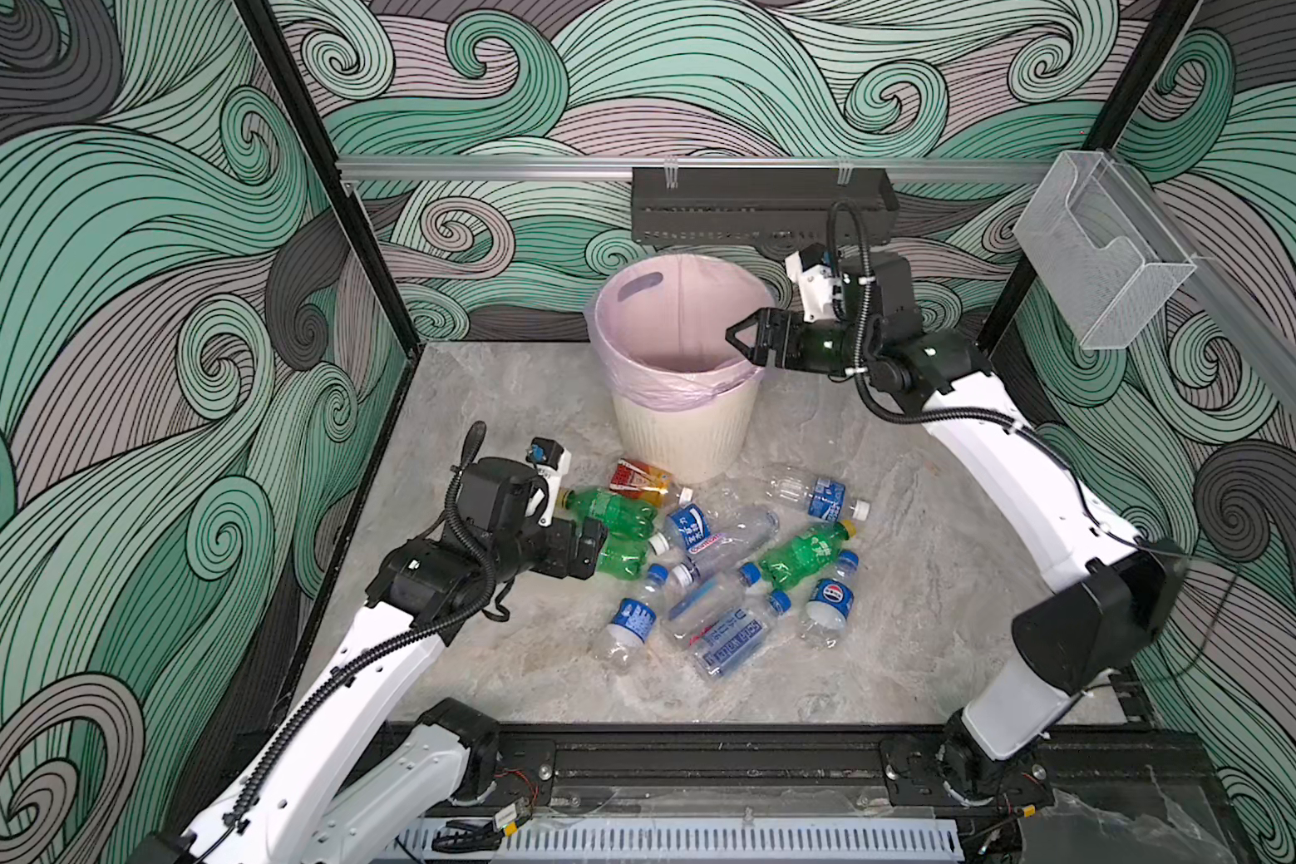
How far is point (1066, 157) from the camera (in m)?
0.885
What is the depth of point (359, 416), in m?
1.086
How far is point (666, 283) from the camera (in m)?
0.979
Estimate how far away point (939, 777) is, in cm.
73.9
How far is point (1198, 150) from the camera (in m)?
0.779
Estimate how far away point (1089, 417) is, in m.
0.982
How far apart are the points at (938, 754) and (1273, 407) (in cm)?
56.1
